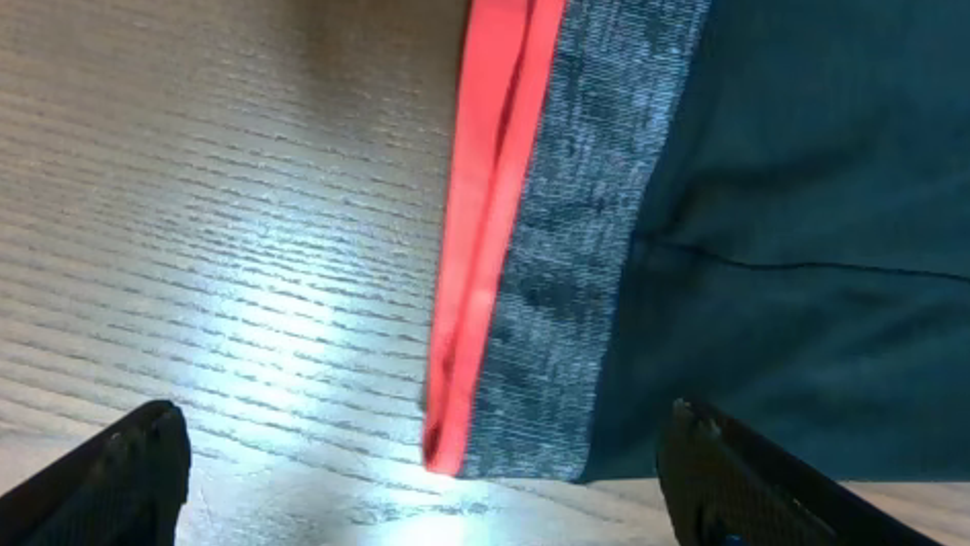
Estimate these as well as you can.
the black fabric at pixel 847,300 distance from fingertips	186mm
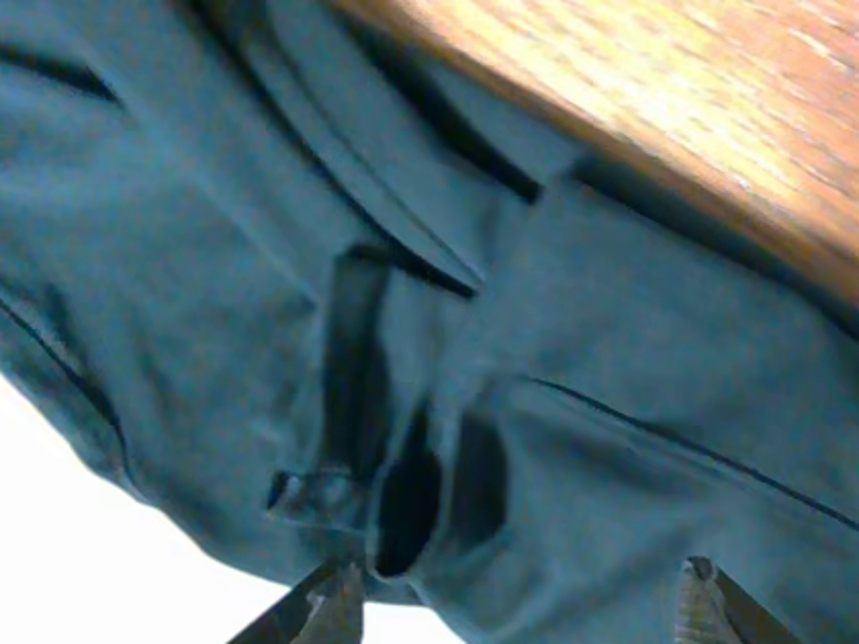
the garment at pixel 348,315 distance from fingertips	127mm
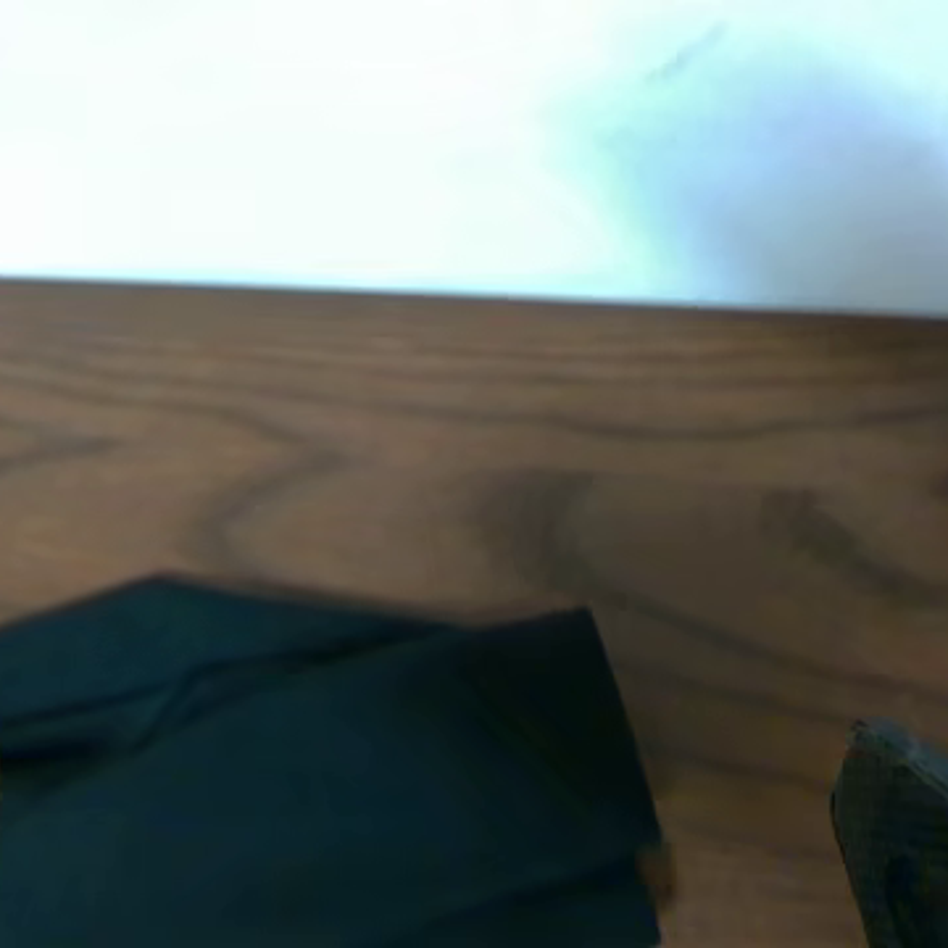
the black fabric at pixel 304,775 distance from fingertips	133mm
